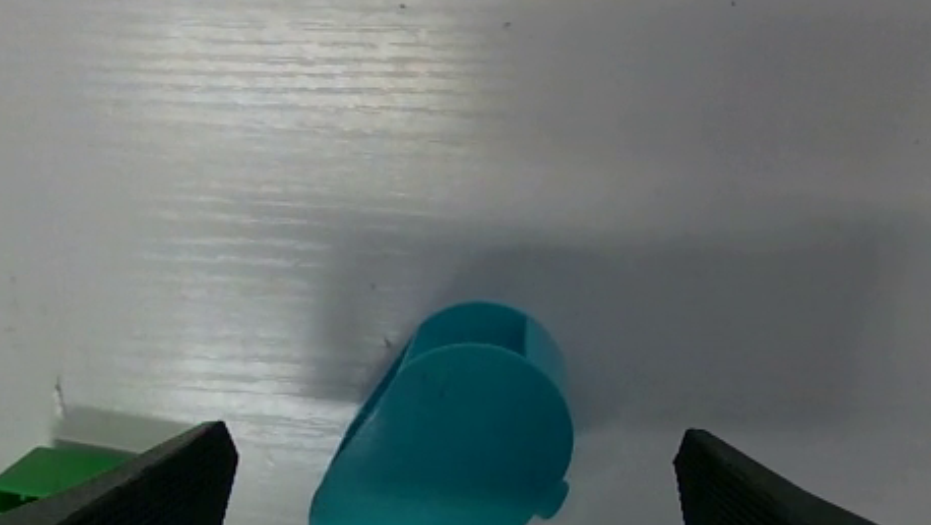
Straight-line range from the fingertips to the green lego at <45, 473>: 0.10 m.
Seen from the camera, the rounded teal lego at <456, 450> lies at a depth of 0.15 m.
